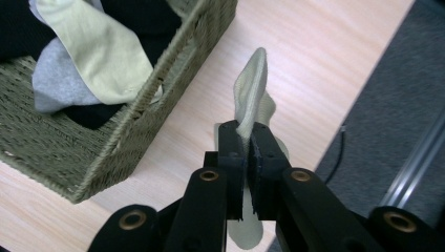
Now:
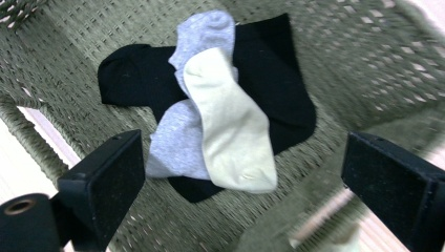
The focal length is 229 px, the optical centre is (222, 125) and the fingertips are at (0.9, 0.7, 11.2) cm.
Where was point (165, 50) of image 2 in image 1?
out of view
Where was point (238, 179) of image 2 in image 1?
[123, 92]
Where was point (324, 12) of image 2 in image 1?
out of view
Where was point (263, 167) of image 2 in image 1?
[146, 79]
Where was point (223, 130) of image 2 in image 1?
[91, 49]
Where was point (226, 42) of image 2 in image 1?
out of view
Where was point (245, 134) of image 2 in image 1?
[118, 53]
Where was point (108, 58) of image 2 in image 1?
out of view
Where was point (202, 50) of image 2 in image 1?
out of view
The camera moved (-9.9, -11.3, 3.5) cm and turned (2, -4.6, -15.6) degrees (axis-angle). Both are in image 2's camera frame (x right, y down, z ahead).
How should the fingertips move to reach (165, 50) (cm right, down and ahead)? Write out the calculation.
Match in image 1: out of view, so can't triangulate
Estimated depth ≈ 26.2 cm
Right of the camera = (x - centre x) · depth / focal length = (165 - 222) · 26.2 / 229 = -6.5 cm
Down from the camera = (y - centre y) · depth / focal length = (50 - 125) · 26.2 / 229 = -8.6 cm
From the fingertips = (right, down, depth) - fingertips = (-6.5, -8.6, 26.2) - (0.9, 0.7, 11.2) = (-7.4, -9.3, 15.0) cm
Would the fingertips close on that exact spot? no
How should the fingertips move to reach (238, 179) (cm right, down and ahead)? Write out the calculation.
Match in image 1: (123, 92)
Lens distortion: small
With the camera's turn undone = (123, 92) rotated by (-2, 4.6, 15.6) degrees = (155, 79)
Disparity in y = 79 - 179 = -100 px
Pixels from centre = 79 - 125 = -46 px
Depth = (focal length · move down - pixels from centre · move ahead) / disparity = (229 · (-11.3) - (-46) · 3.5) / (-100) = (-2587.7 - (-161)) / (-100) = -2426.7 / (-100) = 24.3 cm
Right of the camera = (x - centre x) · depth / focal length = (238 - 222) · 24.3 / 229 = 1.7 cm
Down from the camera = (y - centre y) · depth / focal length = (179 - 125) · 24.3 / 229 = 5.7 cm
From the fingertips = (right, down, depth) - fingertips = (1.7, 5.7, 24.3) - (0.9, 0.7, 11.2) = (0.8, 5.0, 13.1) cm
Would the fingertips close on that exact spot? no
